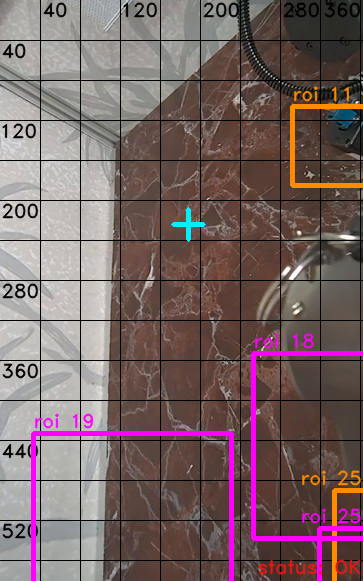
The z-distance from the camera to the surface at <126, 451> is 56.4 centimeters.
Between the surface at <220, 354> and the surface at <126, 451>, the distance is 19.9 centimeters.
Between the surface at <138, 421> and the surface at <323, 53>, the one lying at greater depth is the surface at <138, 421>.
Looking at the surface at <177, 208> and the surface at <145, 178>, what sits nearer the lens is the surface at <177, 208>.
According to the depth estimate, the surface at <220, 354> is 49.7 centimeters from the camera.
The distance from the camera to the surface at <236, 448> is 44.8 centimeters.
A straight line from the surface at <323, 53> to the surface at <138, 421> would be 49.3 centimeters long.
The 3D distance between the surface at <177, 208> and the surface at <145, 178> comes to 14.7 centimeters.
